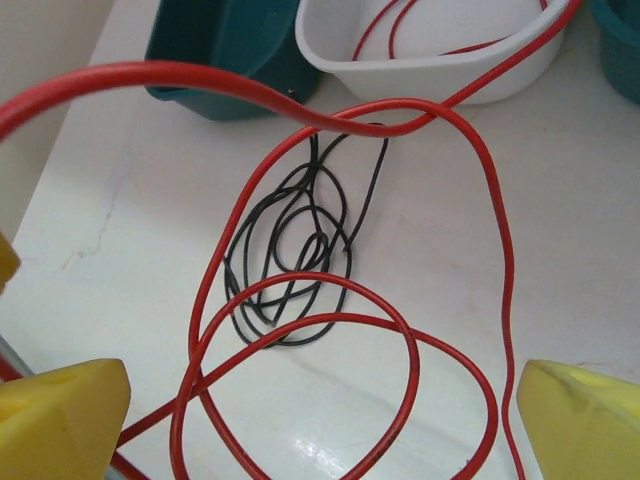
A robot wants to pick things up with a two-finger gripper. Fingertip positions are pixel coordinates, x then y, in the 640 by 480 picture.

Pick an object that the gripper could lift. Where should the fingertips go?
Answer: [[459, 241], [556, 230]]

